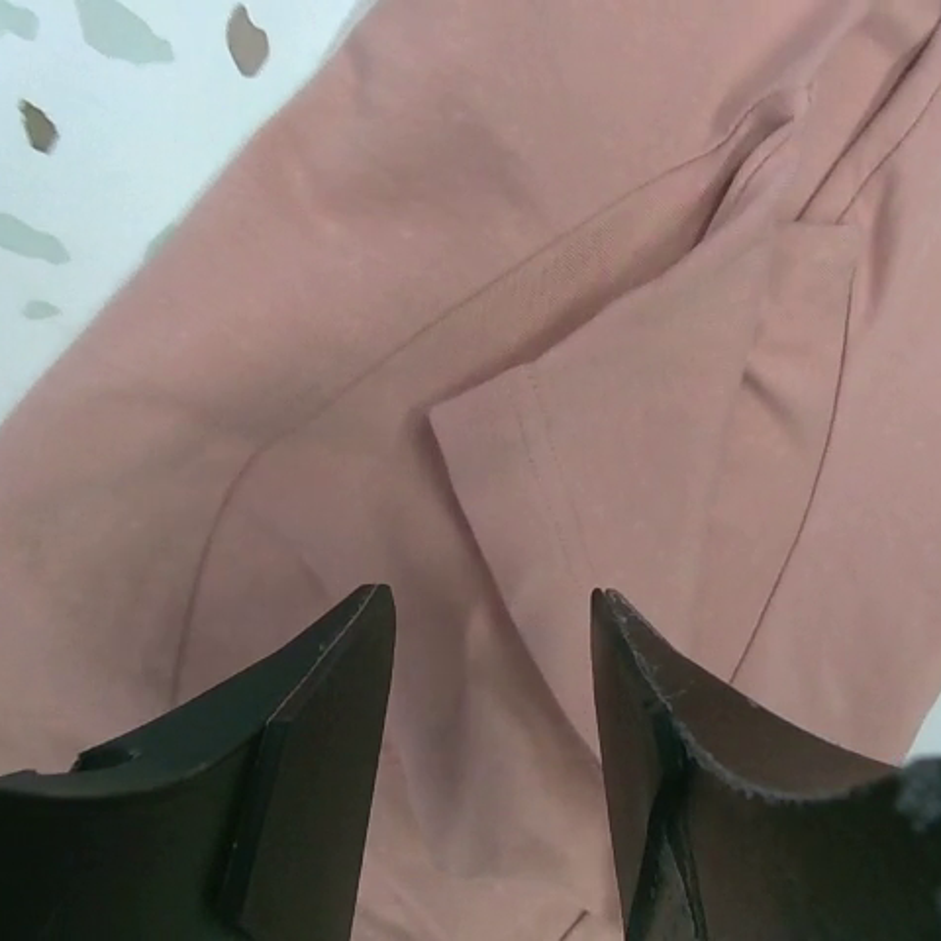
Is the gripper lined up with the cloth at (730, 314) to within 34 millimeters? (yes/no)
No.

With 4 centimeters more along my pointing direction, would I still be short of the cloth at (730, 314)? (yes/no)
Yes.

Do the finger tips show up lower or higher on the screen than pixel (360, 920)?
Higher.

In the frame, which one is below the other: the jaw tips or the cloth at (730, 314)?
The jaw tips.

